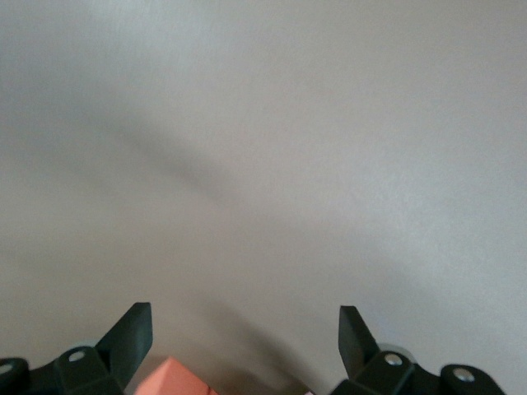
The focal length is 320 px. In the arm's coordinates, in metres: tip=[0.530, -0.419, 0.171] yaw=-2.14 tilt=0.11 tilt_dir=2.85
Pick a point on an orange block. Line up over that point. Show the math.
Orange block: at (170, 378)
Going straight down, the gripper lands at: (251, 227)
Gap right in the picture ≈ -0.092 m
Gap up in the picture ≈ -0.162 m
Picture right, in the arm's axes = (cos(yaw), sin(yaw)) = (cos(-2.14), sin(-2.14)) = (-0.539, -0.842)
Picture up, in the arm's axes = (-sin(yaw), cos(yaw)) = (0.842, -0.539)
Move = gap right * picture right + gap up * picture up = -0.092 * (-0.539, -0.842) + (-0.162) * (0.842, -0.539) = (-0.087, 0.165) m
Goal = tip + move = (0.530, -0.419) + (-0.087, 0.165) = (0.443, -0.254) m
Distance to move = sqrt((-0.087)^2 + 0.165^2) = 0.187 m
Lined up to begin with (within 0.02 m)? 0.187 >= 0.02, so no
